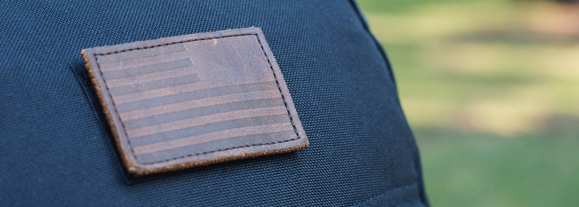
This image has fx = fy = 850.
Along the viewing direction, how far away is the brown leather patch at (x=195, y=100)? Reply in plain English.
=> It's 30.4 centimeters away.
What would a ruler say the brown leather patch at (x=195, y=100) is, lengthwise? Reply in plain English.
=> Somewhere around 7.1 centimeters.
